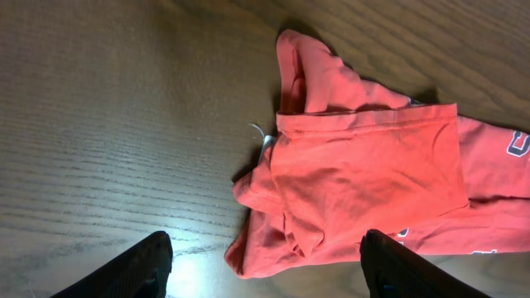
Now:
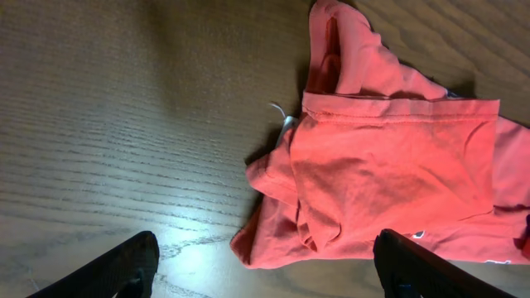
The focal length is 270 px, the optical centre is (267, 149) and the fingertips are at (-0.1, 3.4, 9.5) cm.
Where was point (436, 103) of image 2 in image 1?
[400, 112]
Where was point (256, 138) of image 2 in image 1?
[242, 153]
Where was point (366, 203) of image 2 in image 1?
[345, 208]
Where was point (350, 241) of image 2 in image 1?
[336, 245]
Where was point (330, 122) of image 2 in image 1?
[302, 139]
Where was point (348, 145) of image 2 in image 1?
[322, 157]
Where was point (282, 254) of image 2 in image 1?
[273, 262]
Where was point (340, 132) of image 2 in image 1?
[314, 146]
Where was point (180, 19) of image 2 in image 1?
[174, 49]
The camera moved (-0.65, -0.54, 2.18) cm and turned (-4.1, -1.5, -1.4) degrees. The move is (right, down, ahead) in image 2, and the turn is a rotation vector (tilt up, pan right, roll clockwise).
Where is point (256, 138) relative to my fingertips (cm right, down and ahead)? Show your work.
Same point in image 1: (242, 153)
Lens distortion: small
With the camera's turn undone = (242, 153) rotated by (4.1, 1.5, 1.4) degrees = (249, 133)
Shift in x = 249 - 256 = -7 px, too small to triangulate
Depth ≈ 21.0 cm
Right of the camera = (x - centre x) · depth / focal length = (256 - 267) · 21.0 / 270 = -0.9 cm
Down from the camera = (y - centre y) · depth / focal length = (138 - 149) · 21.0 / 270 = -0.9 cm
Offset = (right, down, depth) - fingertips = (-0.9, -0.9, 21.0) - (-0.1, 3.4, 9.5) = (-0.8, -4.3, 11.5) cm
If I closed now, would that point be between the fingertips? no
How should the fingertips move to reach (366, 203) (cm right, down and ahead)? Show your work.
Same point in image 1: (345, 208)
Lens distortion: small
With the camera's turn undone = (345, 208) rotated by (4.1, 1.5, 1.4) degrees = (350, 190)
Shift in x = 350 - 366 = -16 px
Pixels from centre = 350 - 267 = 83 px
Depth = (focal length · move right - pixels from centre · move ahead) / shift = (270 · (-0.65) - 83 · 2.18) / (-16) = (-175.5 - 180.94) / (-16) = -356.44 / (-16) = 22.3 cm
Right of the camera = (x - centre x) · depth / focal length = (366 - 267) · 22.3 / 270 = 8.2 cm
Down from the camera = (y - centre y) · depth / focal length = (203 - 149) · 22.3 / 270 = 4.5 cm
Offset = (right, down, depth) - fingertips = (8.2, 4.5, 22.3) - (-0.1, 3.4, 9.5) = (8.3, 1.1, 12.8) cm
If I closed now, would that point be between the fingertips? no
